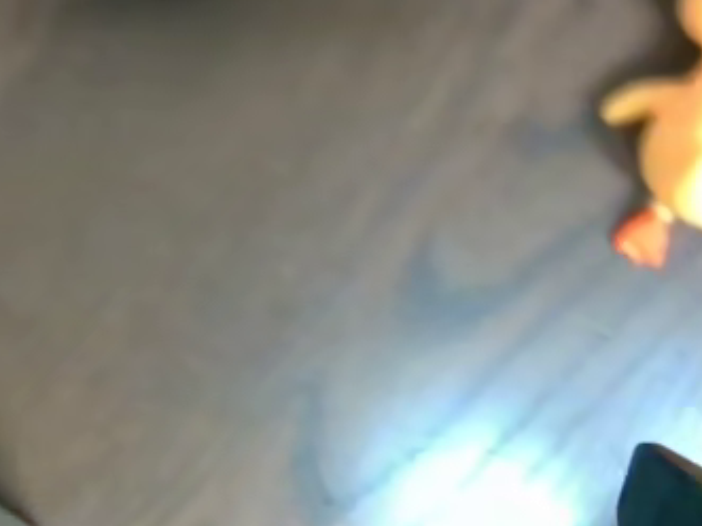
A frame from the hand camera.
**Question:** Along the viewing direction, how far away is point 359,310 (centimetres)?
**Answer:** 28.1

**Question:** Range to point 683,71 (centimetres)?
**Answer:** 25.8

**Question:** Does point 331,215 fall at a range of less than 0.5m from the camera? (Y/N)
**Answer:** Y

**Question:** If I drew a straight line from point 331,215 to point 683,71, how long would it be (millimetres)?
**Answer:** 139

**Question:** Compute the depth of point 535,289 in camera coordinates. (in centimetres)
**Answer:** 27.4

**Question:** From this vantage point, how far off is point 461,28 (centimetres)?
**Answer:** 26.3

